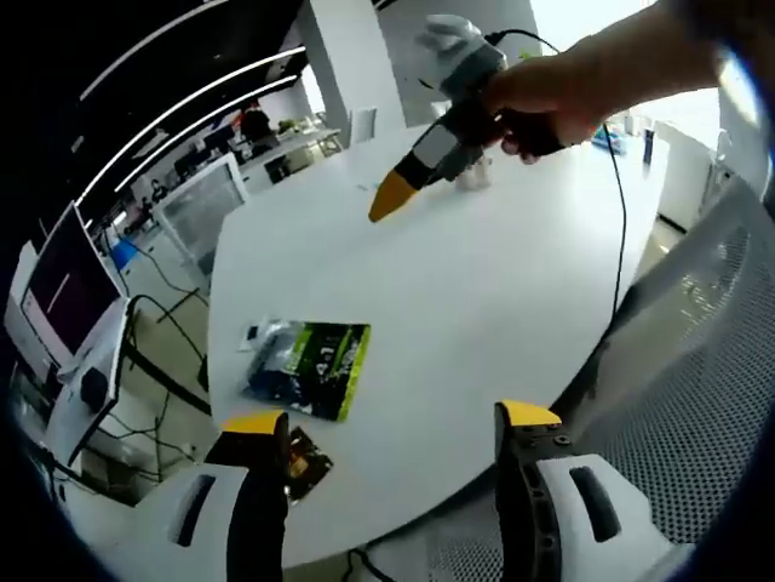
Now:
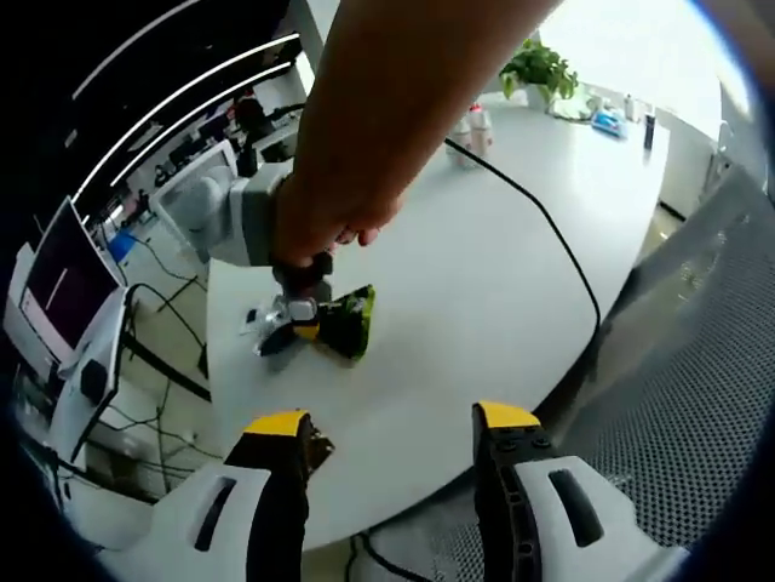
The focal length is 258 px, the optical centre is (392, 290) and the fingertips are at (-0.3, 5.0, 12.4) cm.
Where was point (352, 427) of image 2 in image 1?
[352, 445]
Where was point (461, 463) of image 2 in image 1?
[467, 475]
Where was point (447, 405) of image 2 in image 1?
[448, 421]
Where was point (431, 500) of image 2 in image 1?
[433, 513]
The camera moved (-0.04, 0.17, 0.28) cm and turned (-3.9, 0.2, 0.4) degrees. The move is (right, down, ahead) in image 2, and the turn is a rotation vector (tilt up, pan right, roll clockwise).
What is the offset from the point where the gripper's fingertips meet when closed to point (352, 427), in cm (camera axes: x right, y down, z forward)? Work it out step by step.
In image 1: (352, 445)
Lens distortion: too large to triangulate
Depth by eye ≈ 20.4 cm
Right of the camera ≈ -3.5 cm
Down from the camera ≈ 12.1 cm
From the fingertips = (right, down, depth) - fingertips = (-3.5, 12.1, 20.4) - (-0.3, 5.0, 12.4) = (-3.2, 7.1, 8.0) cm
Between the fingers? no
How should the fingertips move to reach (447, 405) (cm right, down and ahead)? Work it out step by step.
In image 1: (448, 421)
Lens distortion: too large to triangulate
Depth by eye ≈ 19.8 cm
Right of the camera ≈ 4.6 cm
Down from the camera ≈ 9.6 cm
From the fingertips = (right, down, depth) - fingertips = (4.6, 9.6, 19.8) - (-0.3, 5.0, 12.4) = (4.9, 4.6, 7.4) cm
Between the fingers? no
